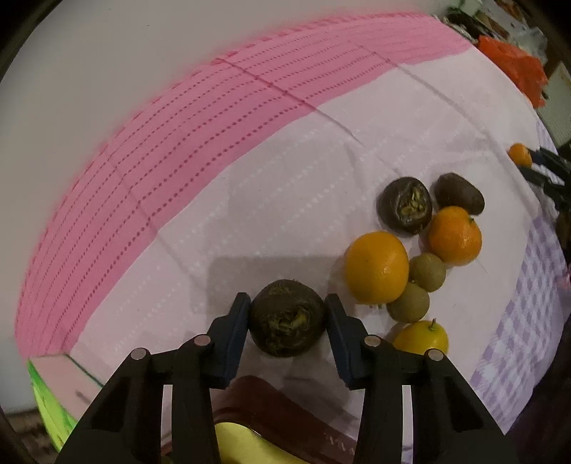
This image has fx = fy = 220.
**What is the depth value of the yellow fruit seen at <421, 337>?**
0.094 m.

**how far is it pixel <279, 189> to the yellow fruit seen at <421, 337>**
0.126 m.

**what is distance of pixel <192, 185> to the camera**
0.146 m.

